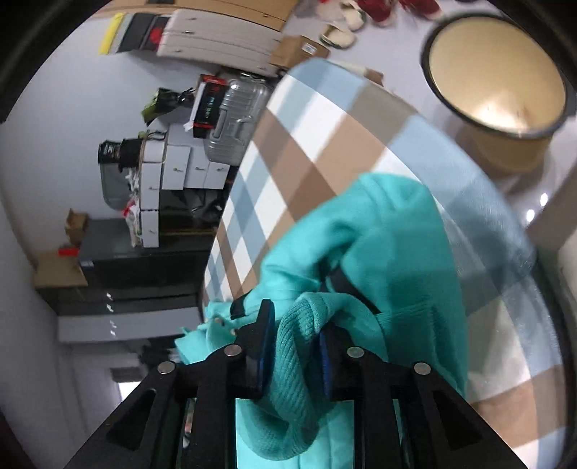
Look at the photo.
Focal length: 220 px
From where the picture was taken, the white boxes @ x=180, y=170 is about 1205 millimetres away.
In camera coordinates, the spot at x=312, y=156 has a depth of 199 millimetres.
Relative to the camera, the spot at x=188, y=315 sits at a depth of 2758 millimetres.
The distance between the lens and the spot at x=343, y=174 is 170 millimetres.
The distance from the camera to the spot at x=266, y=354 is 82 millimetres.
